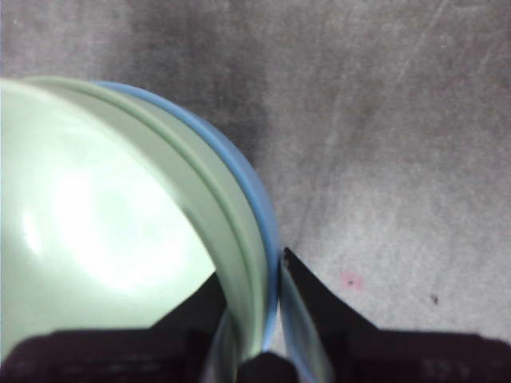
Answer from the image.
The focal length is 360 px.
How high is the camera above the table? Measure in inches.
6.5 in.
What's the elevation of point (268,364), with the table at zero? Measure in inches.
4.4 in.
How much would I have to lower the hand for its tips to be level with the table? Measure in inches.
1.7 in.
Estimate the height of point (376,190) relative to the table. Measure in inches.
0.0 in.
